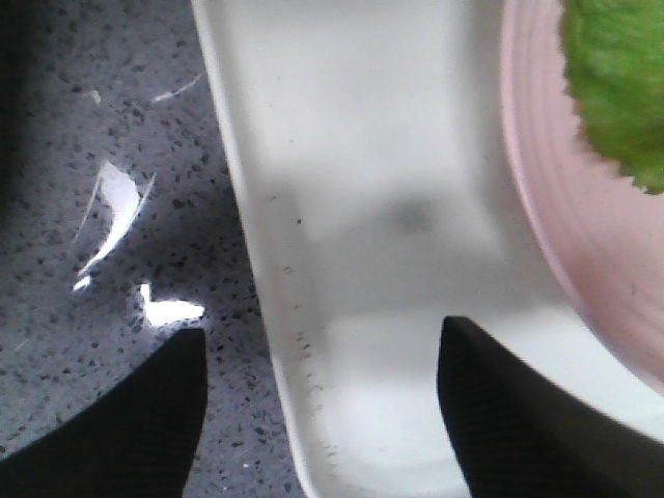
gripper translation to the pink plate near (x=598, y=227): Right 3.2 inches, up 0.7 inches, forward 1.5 inches.
